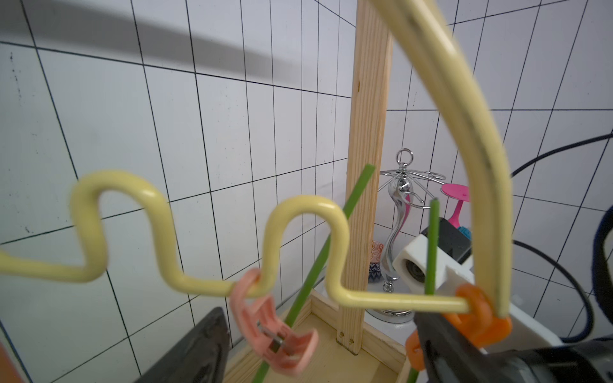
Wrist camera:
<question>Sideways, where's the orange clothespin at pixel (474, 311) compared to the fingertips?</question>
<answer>Right: 6.0cm</answer>
